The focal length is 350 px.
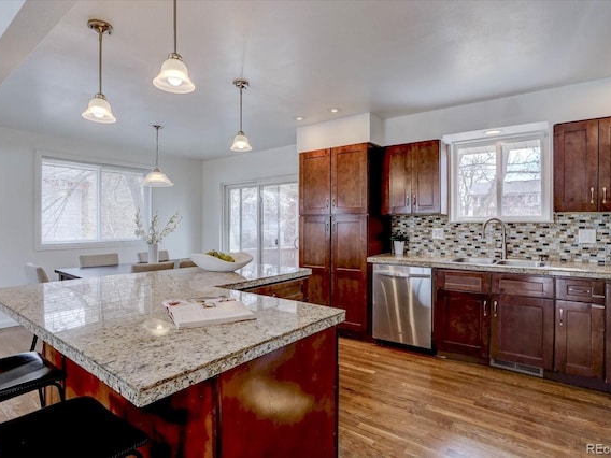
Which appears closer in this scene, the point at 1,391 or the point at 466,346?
the point at 1,391

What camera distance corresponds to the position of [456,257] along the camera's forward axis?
361 centimetres

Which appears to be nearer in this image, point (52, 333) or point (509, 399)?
point (52, 333)

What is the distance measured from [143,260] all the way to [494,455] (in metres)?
4.29

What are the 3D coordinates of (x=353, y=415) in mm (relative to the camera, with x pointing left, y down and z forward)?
(-316, 1229, 2289)

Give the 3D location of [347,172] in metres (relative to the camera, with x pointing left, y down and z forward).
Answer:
(-0.47, -0.62, 3.83)

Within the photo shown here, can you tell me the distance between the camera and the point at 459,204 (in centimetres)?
374

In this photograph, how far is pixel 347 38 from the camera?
2242 millimetres

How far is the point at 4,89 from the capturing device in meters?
3.12

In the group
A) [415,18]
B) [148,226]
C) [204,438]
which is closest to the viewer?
[204,438]

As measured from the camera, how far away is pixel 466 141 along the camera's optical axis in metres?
3.69

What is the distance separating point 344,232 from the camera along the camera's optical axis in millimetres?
3854

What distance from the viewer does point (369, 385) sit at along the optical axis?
8.95 feet

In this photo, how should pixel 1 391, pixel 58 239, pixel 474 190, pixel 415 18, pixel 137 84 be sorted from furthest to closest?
pixel 58 239 > pixel 474 190 > pixel 137 84 > pixel 415 18 > pixel 1 391

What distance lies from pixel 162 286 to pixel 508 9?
8.20ft

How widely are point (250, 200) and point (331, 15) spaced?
4.18 meters

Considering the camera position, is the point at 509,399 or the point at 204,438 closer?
the point at 204,438

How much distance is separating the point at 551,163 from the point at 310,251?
2564 mm

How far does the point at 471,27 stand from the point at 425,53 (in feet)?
1.19

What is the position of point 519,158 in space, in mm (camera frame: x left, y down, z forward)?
(-2123, -699, 3425)

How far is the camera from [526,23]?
2.05 m

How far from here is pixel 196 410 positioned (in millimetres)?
1030

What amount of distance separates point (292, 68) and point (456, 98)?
65.0 inches
